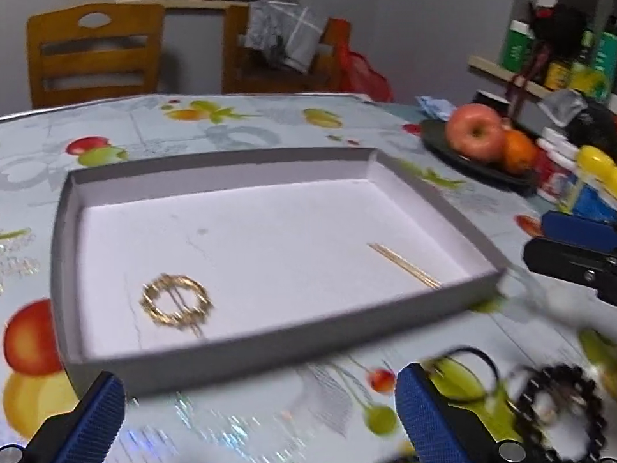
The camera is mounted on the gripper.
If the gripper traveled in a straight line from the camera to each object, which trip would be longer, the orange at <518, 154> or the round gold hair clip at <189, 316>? the orange
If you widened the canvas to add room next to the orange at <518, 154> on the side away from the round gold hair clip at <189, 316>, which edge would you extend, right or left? right
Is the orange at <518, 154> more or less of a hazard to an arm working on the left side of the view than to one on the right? less
